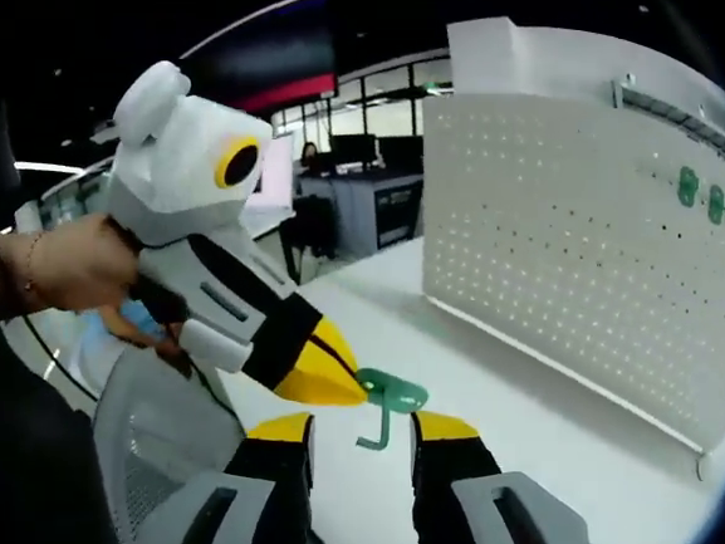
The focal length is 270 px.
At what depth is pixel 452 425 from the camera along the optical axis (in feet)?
0.26

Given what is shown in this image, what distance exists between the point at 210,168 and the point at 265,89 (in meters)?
0.64

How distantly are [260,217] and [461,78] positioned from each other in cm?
263.9

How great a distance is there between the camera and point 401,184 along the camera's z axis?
2.46 metres

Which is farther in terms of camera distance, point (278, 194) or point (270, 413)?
point (278, 194)

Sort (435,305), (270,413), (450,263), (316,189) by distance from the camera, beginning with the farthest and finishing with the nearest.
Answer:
1. (316,189)
2. (435,305)
3. (450,263)
4. (270,413)

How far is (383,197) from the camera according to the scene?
2349 mm

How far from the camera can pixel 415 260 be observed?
0.67 meters

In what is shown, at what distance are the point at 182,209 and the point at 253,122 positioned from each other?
49 mm

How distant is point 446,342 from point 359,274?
28.2 centimetres

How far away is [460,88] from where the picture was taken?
213.6 centimetres

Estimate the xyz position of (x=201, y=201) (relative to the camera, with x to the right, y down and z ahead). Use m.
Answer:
(-0.068, -0.031, 0.096)

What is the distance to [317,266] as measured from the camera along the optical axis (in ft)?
8.26

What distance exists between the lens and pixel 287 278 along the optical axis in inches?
5.98

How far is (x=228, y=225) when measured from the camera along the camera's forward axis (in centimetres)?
13.9

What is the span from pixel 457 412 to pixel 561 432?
0.485 feet

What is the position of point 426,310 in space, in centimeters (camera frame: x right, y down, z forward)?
(11.7, 7.1, 47.5)

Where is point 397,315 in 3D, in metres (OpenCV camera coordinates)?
(0.063, 0.078, 0.469)

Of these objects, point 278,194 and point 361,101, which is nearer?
point 278,194

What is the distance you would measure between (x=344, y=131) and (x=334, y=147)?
2244 mm

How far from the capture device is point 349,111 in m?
4.26

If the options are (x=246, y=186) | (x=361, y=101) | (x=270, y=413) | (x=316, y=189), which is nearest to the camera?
(x=246, y=186)
